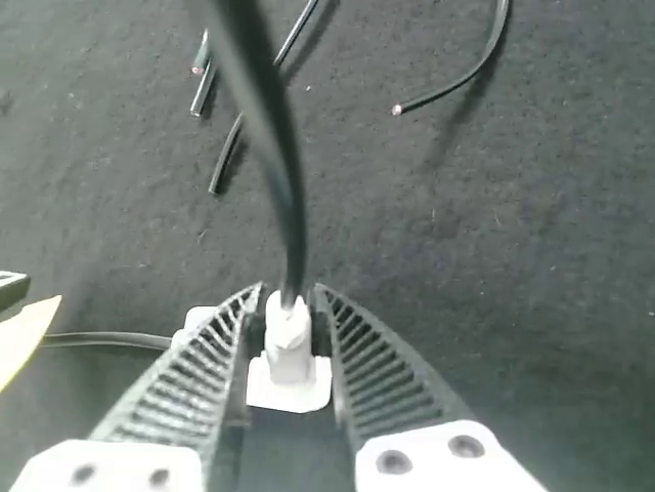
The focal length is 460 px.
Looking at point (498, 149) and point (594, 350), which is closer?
point (594, 350)

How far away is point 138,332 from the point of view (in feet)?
0.588

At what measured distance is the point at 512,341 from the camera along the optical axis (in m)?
0.140

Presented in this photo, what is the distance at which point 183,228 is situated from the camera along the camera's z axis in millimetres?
186

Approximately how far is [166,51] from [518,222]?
0.557 ft

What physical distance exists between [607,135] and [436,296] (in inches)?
2.90

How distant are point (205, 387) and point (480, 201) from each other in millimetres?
106

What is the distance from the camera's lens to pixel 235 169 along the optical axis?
7.33 inches

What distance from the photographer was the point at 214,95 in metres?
0.200

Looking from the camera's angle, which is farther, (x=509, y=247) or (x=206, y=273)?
(x=206, y=273)

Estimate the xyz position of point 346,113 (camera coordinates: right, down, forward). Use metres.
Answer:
(0.009, -0.048, 0.178)

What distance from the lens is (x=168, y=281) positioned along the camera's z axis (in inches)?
7.15

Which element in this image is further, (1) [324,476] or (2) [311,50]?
(2) [311,50]

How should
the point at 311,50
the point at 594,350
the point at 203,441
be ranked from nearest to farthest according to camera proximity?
the point at 203,441 < the point at 594,350 < the point at 311,50

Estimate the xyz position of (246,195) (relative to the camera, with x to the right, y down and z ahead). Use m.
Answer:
(-0.029, -0.017, 0.181)

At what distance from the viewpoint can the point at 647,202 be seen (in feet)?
0.455

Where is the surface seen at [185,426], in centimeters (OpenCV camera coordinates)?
(-2.4, 3.3, 8.3)

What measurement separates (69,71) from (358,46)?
14.7cm

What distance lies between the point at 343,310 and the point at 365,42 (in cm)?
11.7

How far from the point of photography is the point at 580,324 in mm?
135

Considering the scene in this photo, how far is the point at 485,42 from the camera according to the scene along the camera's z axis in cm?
16.8

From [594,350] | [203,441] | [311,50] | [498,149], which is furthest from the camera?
[311,50]

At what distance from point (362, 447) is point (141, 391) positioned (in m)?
0.044
